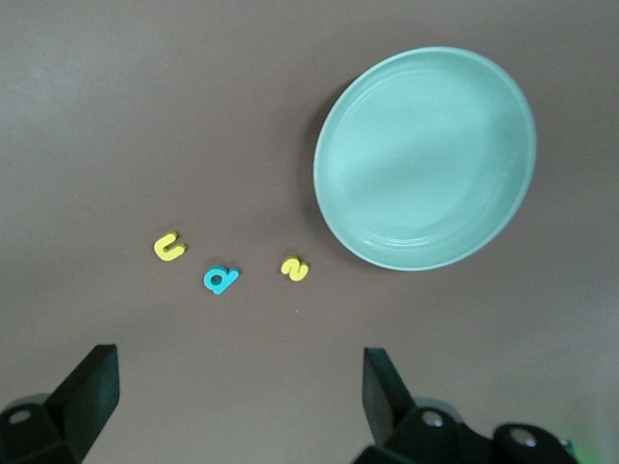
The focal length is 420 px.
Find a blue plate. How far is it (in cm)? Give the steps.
Pixel: (426, 150)
Edge pixels: (341, 242), (508, 75)
Apparent size = √((508 − 341)² + (242 − 75)²) = 236 px
Real size ≈ 19.9 cm
Depth = focal length × real size ÷ apparent size = 420 × 19.9 ÷ 236 = 35.4 cm
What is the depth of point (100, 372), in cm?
13.4
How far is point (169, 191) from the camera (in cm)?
38.4
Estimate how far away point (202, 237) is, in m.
0.399
